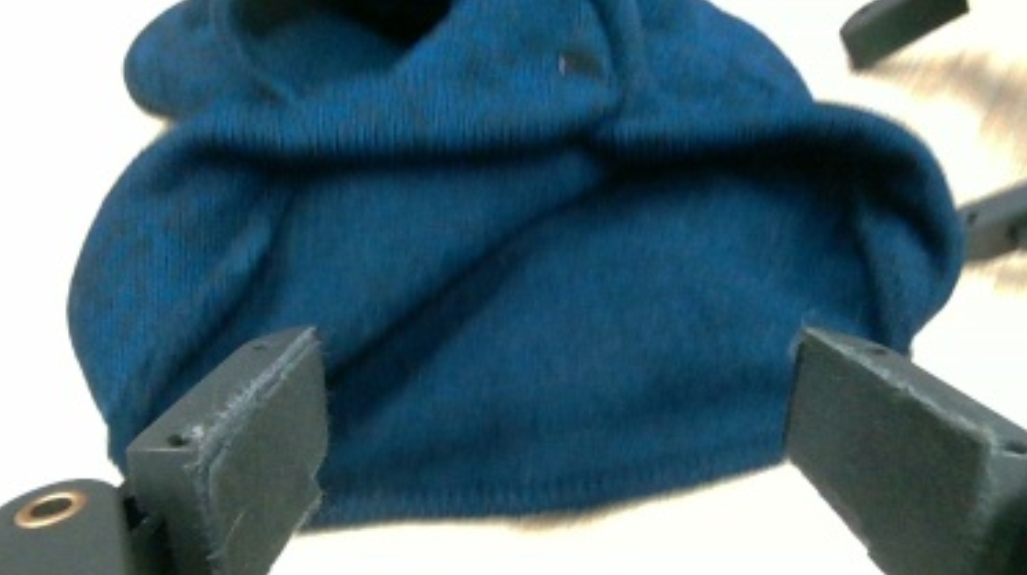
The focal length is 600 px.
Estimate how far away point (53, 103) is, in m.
0.215
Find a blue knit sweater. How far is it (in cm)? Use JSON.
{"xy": [535, 185], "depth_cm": 14.5}
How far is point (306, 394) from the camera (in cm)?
9.2
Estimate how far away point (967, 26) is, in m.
0.256
